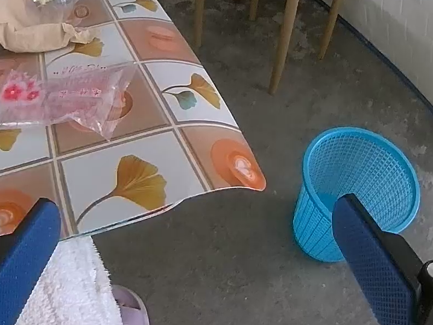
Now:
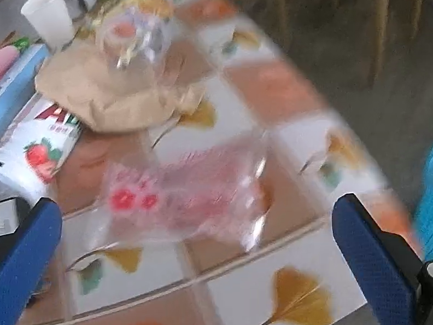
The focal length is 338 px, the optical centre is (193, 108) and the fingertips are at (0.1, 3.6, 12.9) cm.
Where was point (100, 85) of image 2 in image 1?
[17, 17]
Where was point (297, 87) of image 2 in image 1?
[180, 44]
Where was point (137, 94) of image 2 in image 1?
[44, 25]
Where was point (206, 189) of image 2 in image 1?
[79, 92]
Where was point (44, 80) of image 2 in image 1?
out of view
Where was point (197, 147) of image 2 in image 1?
[81, 65]
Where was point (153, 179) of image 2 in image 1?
[39, 81]
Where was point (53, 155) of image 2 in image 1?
out of view
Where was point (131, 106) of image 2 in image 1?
[37, 33]
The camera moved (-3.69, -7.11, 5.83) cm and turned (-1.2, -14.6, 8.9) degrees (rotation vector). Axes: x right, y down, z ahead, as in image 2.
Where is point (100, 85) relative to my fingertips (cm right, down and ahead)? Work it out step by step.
Match in image 1: (17, 17)
Lens distortion: too large to triangulate
Depth by eye ~ 34.8 cm
Right of the camera ~ -9.8 cm
Down from the camera ~ -2.5 cm
Offset = (right, down, depth) - fingertips = (-9.8, -2.5, 34.8) - (0.1, 3.6, 12.9) = (-9.9, -6.1, 21.9) cm
Between the fingers? no
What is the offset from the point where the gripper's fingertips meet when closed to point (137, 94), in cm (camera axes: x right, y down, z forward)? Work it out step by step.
Match in image 1: (44, 25)
Lens distortion: too large to triangulate
Depth by eye ~ 33.0 cm
Right of the camera = (x - centre x) * depth / focal length = (137 - 193) * 33.0 / 338 = -5.5 cm
Down from the camera = (y - centre y) * depth / focal length = (94 - 108) * 33.0 / 338 = -1.4 cm
Offset = (right, down, depth) - fingertips = (-5.5, -1.4, 33.0) - (0.1, 3.6, 12.9) = (-5.6, -5.0, 20.1) cm
Between the fingers? no
